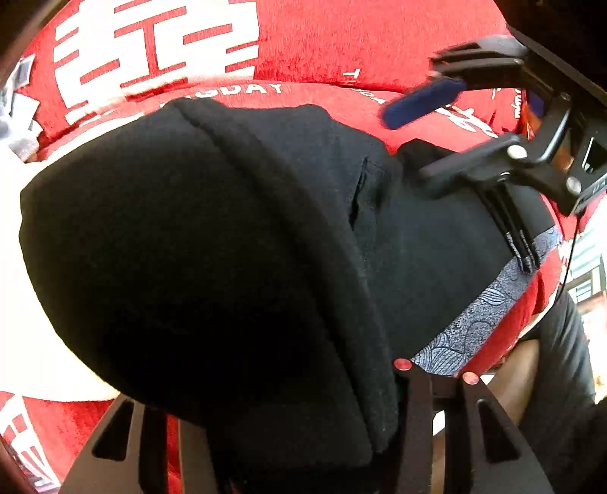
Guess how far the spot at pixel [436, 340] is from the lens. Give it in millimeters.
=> That's 141 mm.
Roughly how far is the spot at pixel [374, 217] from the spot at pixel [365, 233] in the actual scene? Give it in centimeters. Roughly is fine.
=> About 2 cm apart.
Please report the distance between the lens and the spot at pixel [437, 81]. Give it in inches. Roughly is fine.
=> Estimated at 3 in.
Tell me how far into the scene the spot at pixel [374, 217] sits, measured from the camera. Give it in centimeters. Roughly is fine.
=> That's 16 cm.
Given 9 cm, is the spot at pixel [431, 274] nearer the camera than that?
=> Nope.
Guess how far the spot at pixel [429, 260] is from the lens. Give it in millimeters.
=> About 167 mm from the camera.
